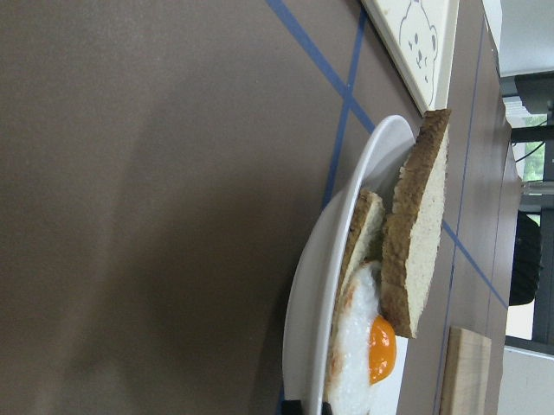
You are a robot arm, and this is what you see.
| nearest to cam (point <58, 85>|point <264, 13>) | point <58, 85> |
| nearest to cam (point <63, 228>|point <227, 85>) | point <63, 228> |
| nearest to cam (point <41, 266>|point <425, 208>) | point <41, 266> |
